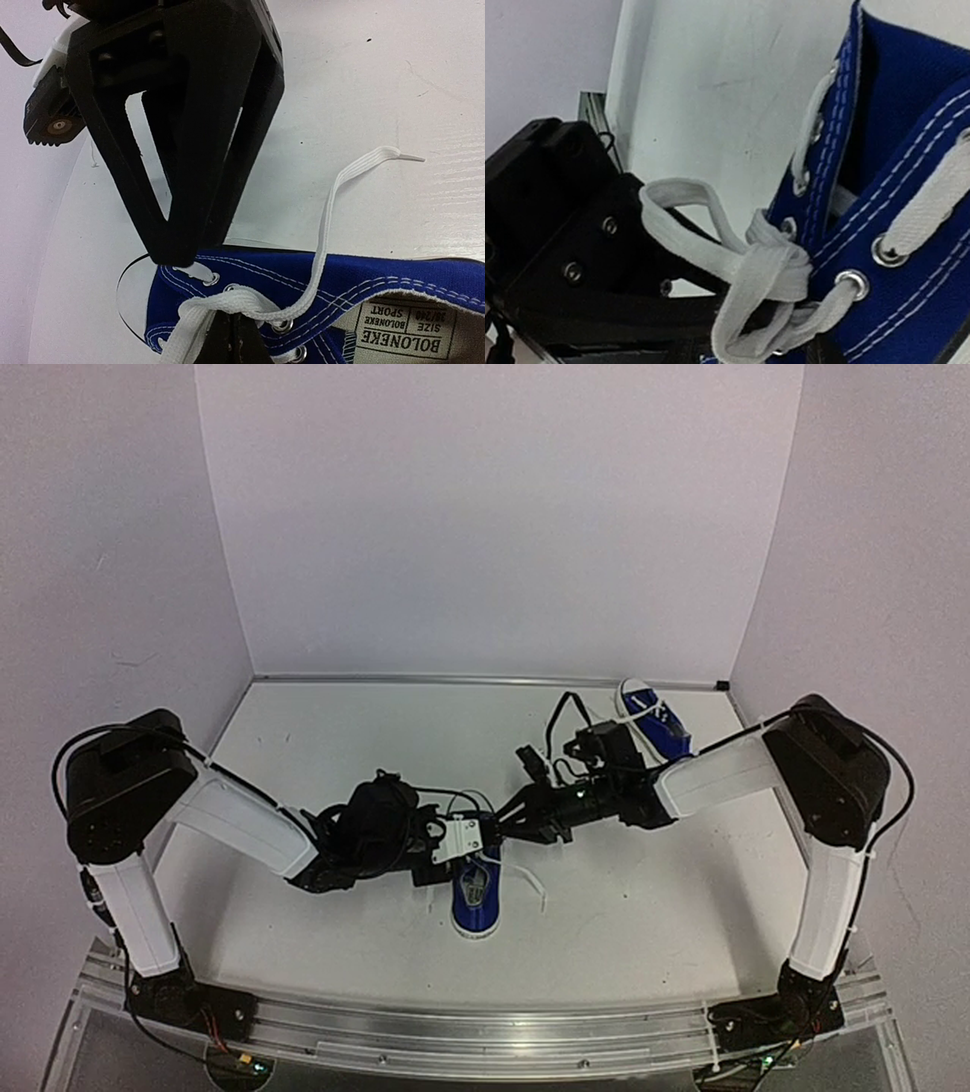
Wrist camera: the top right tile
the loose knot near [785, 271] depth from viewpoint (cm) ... 12
